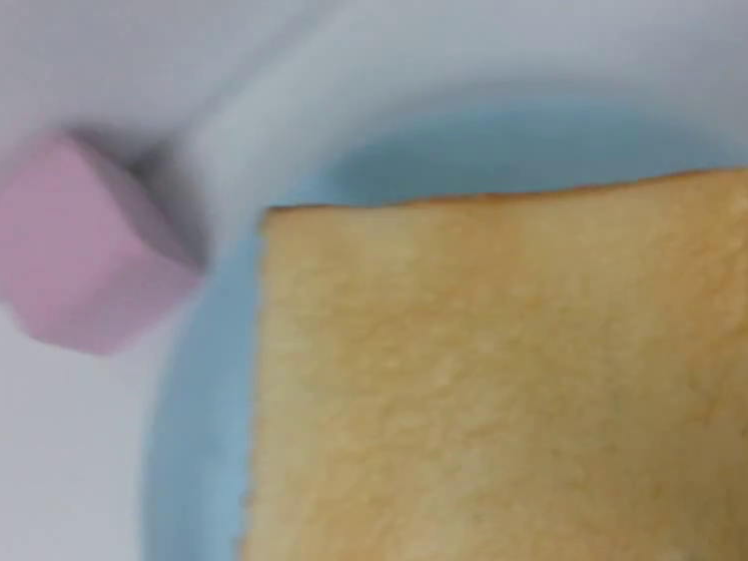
Let's figure out how wide the pink cube is.
(1) 0.5 inches (2) 0.3 inches (3) 0.9 inches (4) 1.6 inches
-> (4)
Work out how far the pink cube is from the camera's viewpoint.
(1) 3.7 inches (2) 16.7 inches (3) 1.7 inches (4) 7.8 inches
-> (4)
